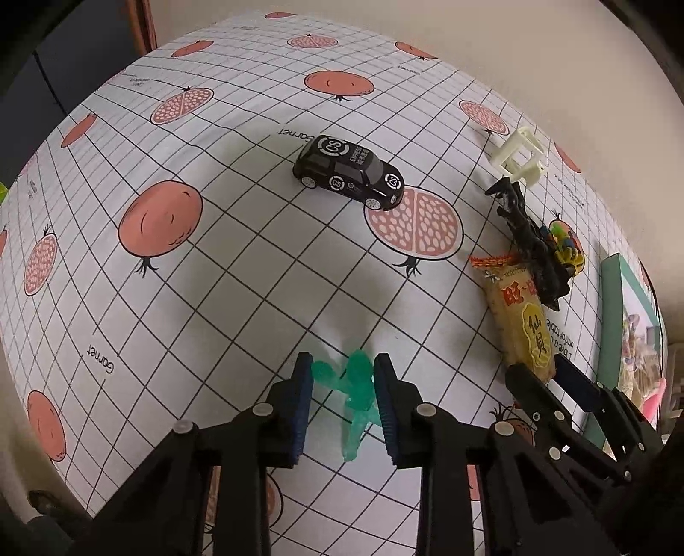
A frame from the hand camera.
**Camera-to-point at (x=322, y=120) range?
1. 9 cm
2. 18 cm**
2. 18 cm

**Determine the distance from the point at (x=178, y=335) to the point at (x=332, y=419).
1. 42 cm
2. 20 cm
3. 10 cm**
3. 10 cm

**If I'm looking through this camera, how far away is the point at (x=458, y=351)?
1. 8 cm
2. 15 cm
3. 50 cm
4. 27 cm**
2. 15 cm

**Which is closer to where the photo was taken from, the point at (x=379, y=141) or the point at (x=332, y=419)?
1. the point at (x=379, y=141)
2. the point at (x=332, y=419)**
2. the point at (x=332, y=419)

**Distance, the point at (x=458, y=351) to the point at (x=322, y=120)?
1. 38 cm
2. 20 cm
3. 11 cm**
2. 20 cm

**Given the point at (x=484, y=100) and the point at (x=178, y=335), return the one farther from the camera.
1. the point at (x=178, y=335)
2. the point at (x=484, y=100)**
2. the point at (x=484, y=100)

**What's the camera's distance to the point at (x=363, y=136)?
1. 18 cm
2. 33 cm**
1. 18 cm

